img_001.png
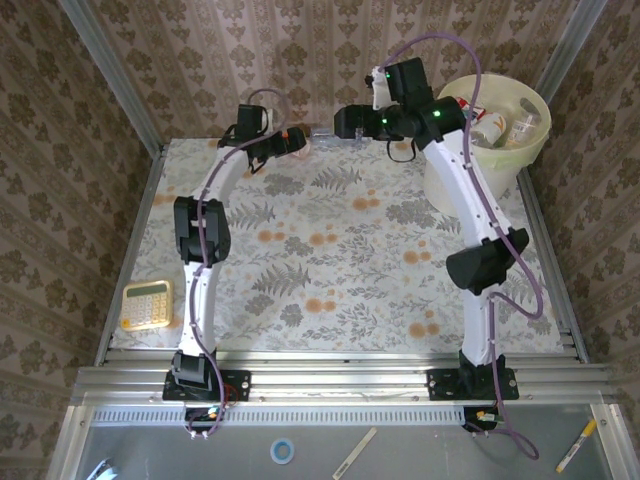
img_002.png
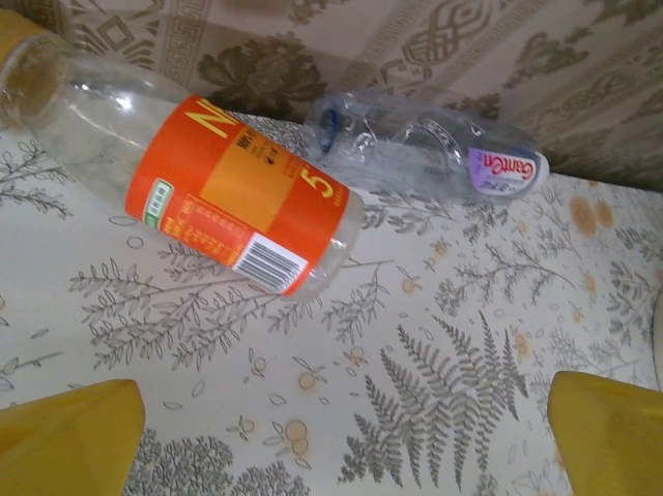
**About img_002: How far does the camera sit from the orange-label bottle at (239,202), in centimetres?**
approx. 15.1 cm

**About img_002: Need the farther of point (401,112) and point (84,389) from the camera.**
point (401,112)

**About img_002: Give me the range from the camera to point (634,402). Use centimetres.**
approx. 7.3 cm

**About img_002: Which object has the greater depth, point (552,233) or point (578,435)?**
point (552,233)

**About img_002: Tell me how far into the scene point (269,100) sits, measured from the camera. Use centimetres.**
approx. 23.0 cm

